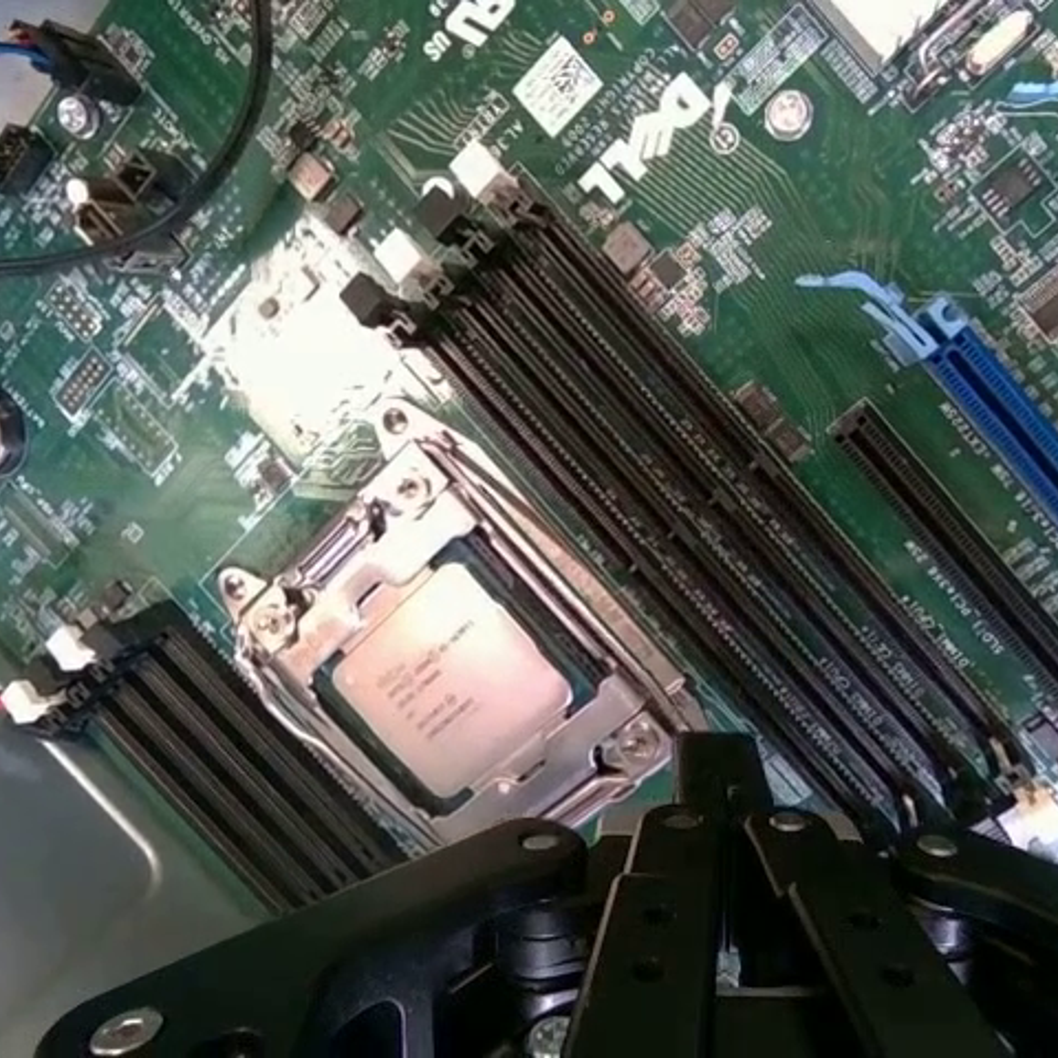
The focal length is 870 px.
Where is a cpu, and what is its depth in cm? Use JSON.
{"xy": [448, 684], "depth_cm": 18.0}
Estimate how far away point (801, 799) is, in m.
0.178
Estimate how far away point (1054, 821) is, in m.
0.151
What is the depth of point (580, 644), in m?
0.175
